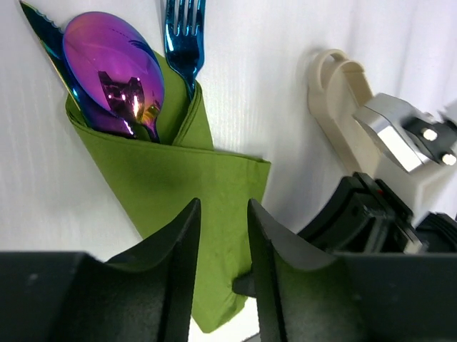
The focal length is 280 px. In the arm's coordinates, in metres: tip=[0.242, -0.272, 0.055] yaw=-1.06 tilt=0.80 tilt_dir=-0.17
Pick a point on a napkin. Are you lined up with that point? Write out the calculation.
Napkin: at (154, 178)
Where the gripper would land if it went straight down: (192, 187)
Error right in the picture: about -0.025 m
Error up in the picture: about 0.011 m
Picture right, in the arm's axes = (cos(yaw), sin(yaw)) = (cos(-1.06), sin(-1.06)) = (0.489, -0.872)
Picture up, in the arm's axes = (-sin(yaw), cos(yaw)) = (0.872, 0.489)
Move = error right * picture right + error up * picture up = -0.025 * (0.489, -0.872) + 0.011 * (0.872, 0.489) = (-0.003, 0.027) m
Target = tip + move = (0.242, -0.272) + (-0.003, 0.027) = (0.239, -0.245) m
Length of the move = sqrt((-0.003)^2 + 0.027^2) = 0.027 m
Lined up (within 0.02 m)? 0.027 >= 0.02, so no
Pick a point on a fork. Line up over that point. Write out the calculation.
Fork: at (184, 49)
Where the gripper would land if it went straight down: (192, 187)
Error right in the picture: about -0.002 m
Error up in the picture: about 0.081 m
Picture right, in the arm's axes = (cos(yaw), sin(yaw)) = (cos(-1.06), sin(-1.06)) = (0.489, -0.872)
Picture up, in the arm's axes = (-sin(yaw), cos(yaw)) = (0.872, 0.489)
Move = error right * picture right + error up * picture up = -0.002 * (0.489, -0.872) + 0.081 * (0.872, 0.489) = (0.070, 0.041) m
Target = tip + move = (0.242, -0.272) + (0.070, 0.041) = (0.312, -0.231) m
Length of the move = sqrt(0.070^2 + 0.041^2) = 0.081 m
Lined up before the move (within 0.02 m)? 0.081 >= 0.02, so no
